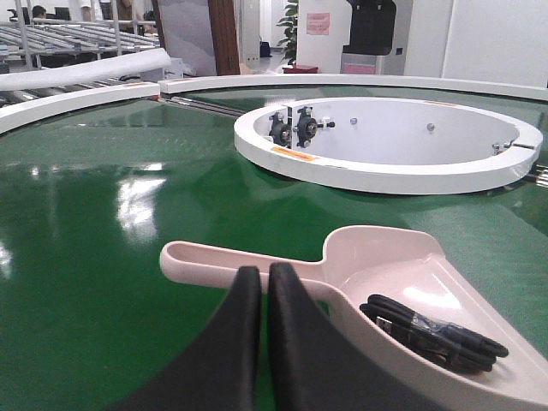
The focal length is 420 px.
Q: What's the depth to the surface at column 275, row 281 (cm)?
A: 11.6 centimetres
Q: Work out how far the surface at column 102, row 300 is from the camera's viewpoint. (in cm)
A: 38.5 centimetres
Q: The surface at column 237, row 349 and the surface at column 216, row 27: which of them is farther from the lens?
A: the surface at column 216, row 27
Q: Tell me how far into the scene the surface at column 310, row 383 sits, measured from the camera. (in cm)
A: 6.9 centimetres
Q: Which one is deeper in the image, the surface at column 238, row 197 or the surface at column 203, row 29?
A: the surface at column 203, row 29
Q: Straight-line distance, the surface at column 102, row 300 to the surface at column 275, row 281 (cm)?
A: 31.7 centimetres
